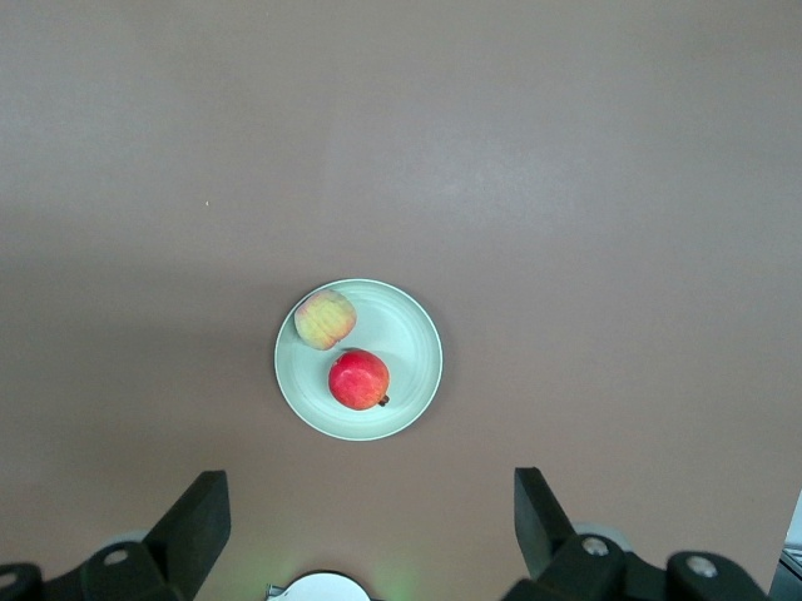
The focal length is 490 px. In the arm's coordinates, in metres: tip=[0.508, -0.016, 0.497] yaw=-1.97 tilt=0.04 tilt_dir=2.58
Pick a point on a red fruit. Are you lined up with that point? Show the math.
Red fruit: at (357, 374)
Spot straight below the gripper: (394, 291)
Gap right in the picture ≈ -0.046 m
Gap up in the picture ≈ -0.097 m
Picture right, in the arm's axes = (cos(yaw), sin(yaw)) = (cos(-1.97), sin(-1.97)) = (-0.389, -0.921)
Picture up, in the arm's axes = (-sin(yaw), cos(yaw)) = (0.921, -0.389)
Move = gap right × picture right + gap up × picture up = -0.046 × (-0.389, -0.921) + (-0.097) × (0.921, -0.389) = (-0.071, 0.080) m
New position = tip + move = (0.508, -0.016) + (-0.071, 0.080) = (0.437, 0.064) m
Distance to move = √((-0.071)² + 0.080²) = 0.107 m
Lined up (within 0.02 m)? 0.107 ≥ 0.02, so no
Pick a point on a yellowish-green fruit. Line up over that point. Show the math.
Yellowish-green fruit: at (327, 313)
Spot straight below the gripper: (394, 291)
Gap right in the picture ≈ -0.082 m
Gap up in the picture ≈ -0.019 m
Picture right, in the arm's axes = (cos(yaw), sin(yaw)) = (cos(-1.97), sin(-1.97)) = (-0.389, -0.921)
Picture up, in the arm's axes = (-sin(yaw), cos(yaw)) = (0.921, -0.389)
Move = gap right × picture right + gap up × picture up = -0.082 × (-0.389, -0.921) + (-0.019) × (0.921, -0.389) = (0.014, 0.083) m
New position = tip + move = (0.508, -0.016) + (0.014, 0.083) = (0.522, 0.067) m
Distance to move = √(0.014² + 0.083²) = 0.084 m
Lined up already (within 0.02 m)? 0.084 ≥ 0.02, so no
